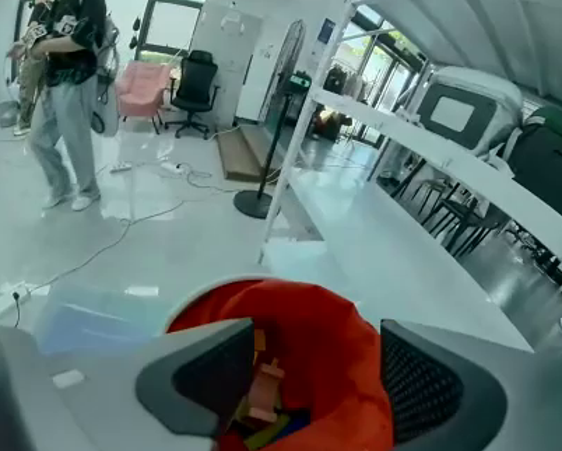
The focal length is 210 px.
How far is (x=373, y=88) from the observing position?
4019 millimetres

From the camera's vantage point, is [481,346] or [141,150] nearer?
[481,346]

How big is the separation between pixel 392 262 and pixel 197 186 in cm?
170.7

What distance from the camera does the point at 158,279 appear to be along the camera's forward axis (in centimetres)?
109.0

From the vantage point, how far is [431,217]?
5.507 ft

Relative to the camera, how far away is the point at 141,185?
5.376 feet

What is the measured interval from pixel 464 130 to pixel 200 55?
10.943 ft

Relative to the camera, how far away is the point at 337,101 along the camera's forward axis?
2.055 ft

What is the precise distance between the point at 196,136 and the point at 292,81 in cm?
198.6

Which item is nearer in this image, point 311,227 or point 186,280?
point 186,280

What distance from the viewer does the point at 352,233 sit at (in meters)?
0.70

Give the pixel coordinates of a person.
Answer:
(63, 62)

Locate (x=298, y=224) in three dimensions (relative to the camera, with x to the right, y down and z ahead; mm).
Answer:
(152, -6, 1865)

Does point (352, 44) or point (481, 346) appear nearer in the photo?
point (481, 346)

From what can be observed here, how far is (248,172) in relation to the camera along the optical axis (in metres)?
2.12

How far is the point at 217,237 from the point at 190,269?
0.32 m

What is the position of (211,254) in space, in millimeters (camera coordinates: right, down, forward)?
(-439, 181, 1329)

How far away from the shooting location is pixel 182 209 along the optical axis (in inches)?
61.76
